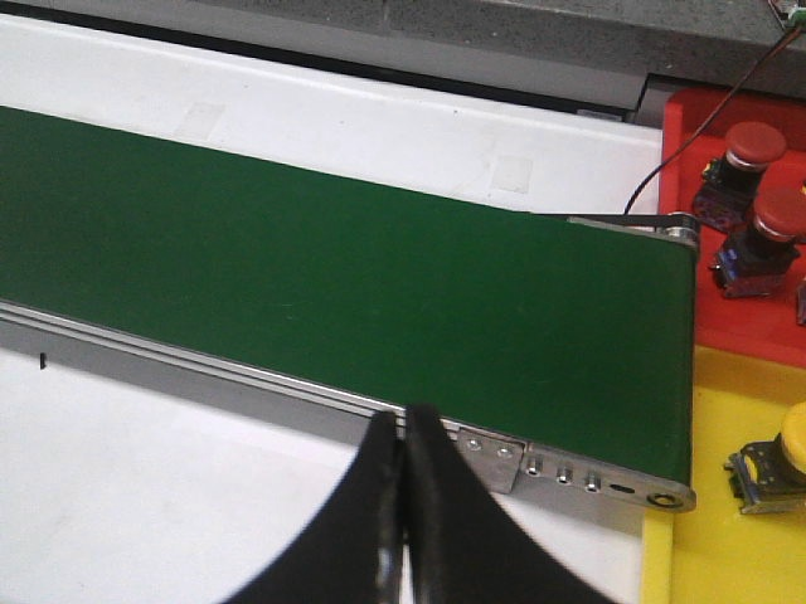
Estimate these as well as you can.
You're looking through the wrist camera. How would you move to aim straight at the yellow tray near 709,554? Reply in plain English.
Just 16.2 cm to the right and 18.0 cm down.
In this picture, the red plastic tray near 748,326 is left of the gripper or right? Reply in plain English.
Confirmed: right.
For the gripper to line up with the red cap near 753,141, what vertical move in the tool frame is needed? Reply in plain English.
Just 1.6 cm up.
How much more must the gripper move forward for its fingers to be level with the red cap near 753,141? Reply in plain English.
Approximately 32.3 cm.
